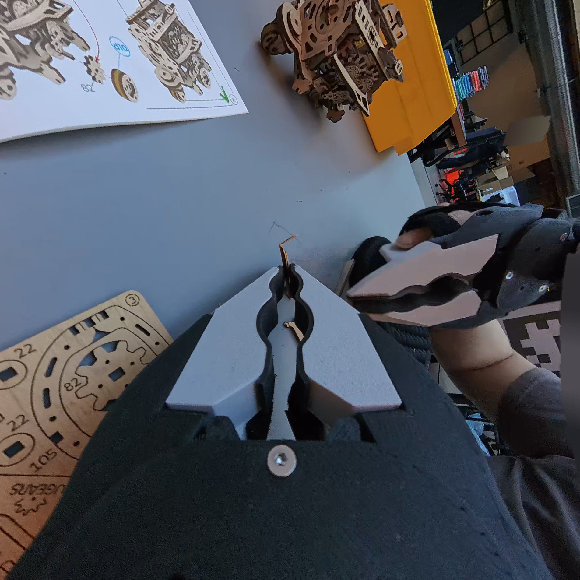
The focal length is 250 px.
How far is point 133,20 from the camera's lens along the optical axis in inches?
4.69

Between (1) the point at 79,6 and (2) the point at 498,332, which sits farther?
(2) the point at 498,332

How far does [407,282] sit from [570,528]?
28.2cm

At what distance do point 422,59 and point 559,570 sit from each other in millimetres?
522

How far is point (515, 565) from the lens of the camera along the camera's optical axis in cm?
4.1

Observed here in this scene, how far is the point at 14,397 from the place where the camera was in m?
0.069

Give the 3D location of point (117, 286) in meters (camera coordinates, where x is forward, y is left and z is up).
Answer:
(0.095, 0.067, 0.001)

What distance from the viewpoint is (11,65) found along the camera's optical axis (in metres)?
0.080

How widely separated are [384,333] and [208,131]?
0.146 metres

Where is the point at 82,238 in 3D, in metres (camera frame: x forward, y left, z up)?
(0.090, 0.076, 0.019)

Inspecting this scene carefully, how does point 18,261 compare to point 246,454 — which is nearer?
point 246,454

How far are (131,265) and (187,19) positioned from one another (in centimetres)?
15.9

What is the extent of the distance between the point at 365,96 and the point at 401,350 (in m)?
0.256

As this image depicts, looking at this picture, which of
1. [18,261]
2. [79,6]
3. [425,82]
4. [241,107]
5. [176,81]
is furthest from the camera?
[425,82]

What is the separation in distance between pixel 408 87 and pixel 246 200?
31.4 centimetres

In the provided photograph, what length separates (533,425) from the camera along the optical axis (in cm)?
30.5

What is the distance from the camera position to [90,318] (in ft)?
0.281

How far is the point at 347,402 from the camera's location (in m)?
0.065

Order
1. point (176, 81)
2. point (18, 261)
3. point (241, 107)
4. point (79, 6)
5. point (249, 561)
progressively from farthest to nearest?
point (241, 107) > point (176, 81) > point (79, 6) > point (18, 261) > point (249, 561)

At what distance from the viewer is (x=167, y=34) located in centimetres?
13.4

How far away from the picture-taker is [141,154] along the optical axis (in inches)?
4.39

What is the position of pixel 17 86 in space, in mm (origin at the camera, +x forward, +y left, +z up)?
(81, 90, 67)

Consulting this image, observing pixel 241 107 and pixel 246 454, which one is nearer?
pixel 246 454
